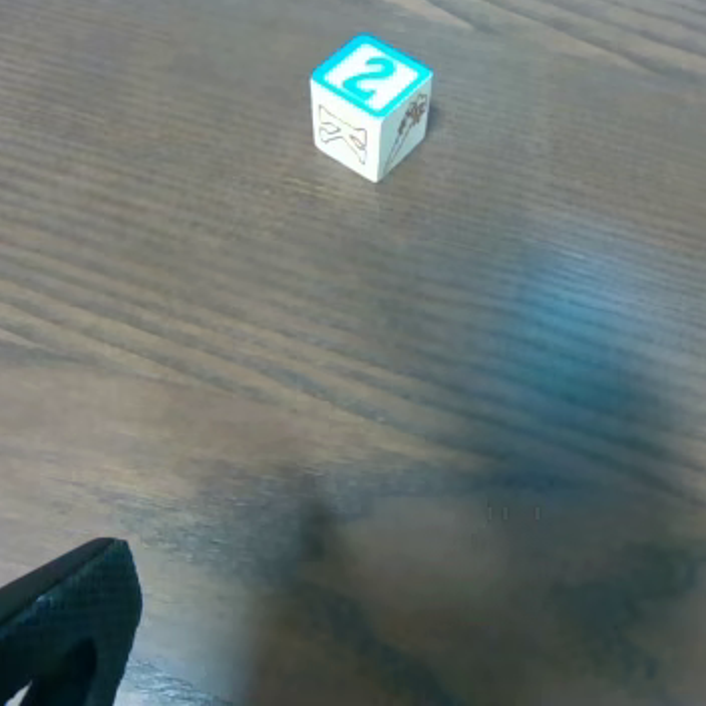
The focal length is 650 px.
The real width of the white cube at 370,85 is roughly 4.3 cm.
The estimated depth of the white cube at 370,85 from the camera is 20.6 cm.
